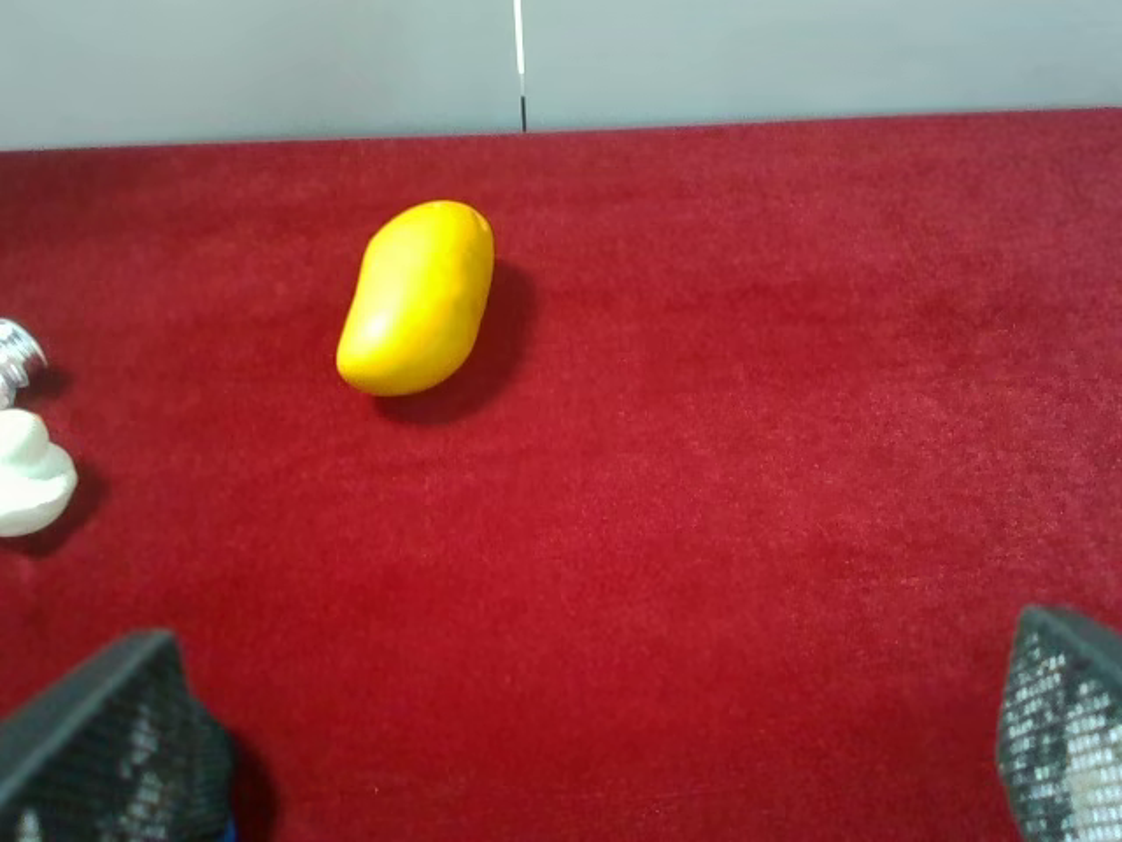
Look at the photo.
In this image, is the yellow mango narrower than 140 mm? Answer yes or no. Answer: yes
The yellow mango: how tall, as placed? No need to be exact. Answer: 57 mm
